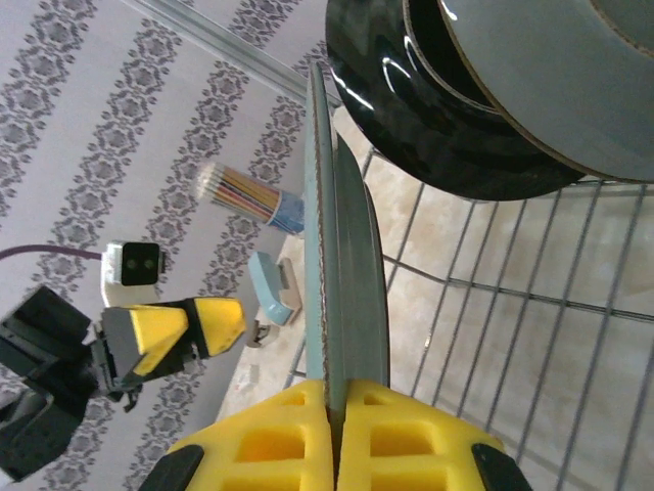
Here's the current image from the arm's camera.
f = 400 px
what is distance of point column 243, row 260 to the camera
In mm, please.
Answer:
approx. 816 millimetres
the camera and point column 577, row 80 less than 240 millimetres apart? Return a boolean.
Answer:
true
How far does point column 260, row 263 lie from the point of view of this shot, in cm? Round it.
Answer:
approx. 67 centimetres
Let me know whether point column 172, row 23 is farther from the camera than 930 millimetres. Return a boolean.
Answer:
false
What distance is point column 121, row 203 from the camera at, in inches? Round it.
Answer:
approx. 28 inches
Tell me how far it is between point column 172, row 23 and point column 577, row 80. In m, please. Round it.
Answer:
approx. 0.75 metres
